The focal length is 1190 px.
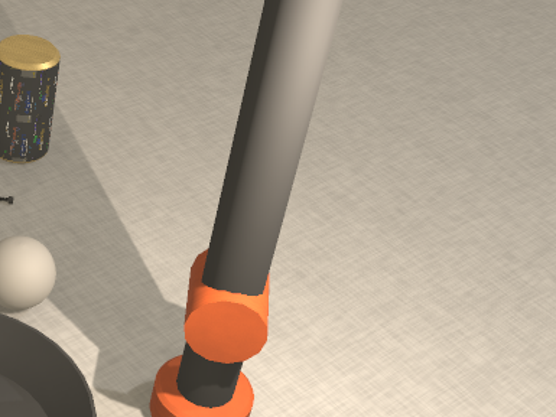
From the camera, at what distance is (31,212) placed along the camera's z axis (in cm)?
116.9

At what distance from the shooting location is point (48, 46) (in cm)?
119.2

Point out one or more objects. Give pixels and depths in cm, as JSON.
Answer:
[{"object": "ball", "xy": [19, 273], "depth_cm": 101.2}, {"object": "can", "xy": [22, 98], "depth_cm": 117.6}]

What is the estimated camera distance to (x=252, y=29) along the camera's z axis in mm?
1573

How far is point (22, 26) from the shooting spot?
1.453m

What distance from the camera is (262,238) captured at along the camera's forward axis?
86.4cm

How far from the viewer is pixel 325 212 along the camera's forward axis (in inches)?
50.46
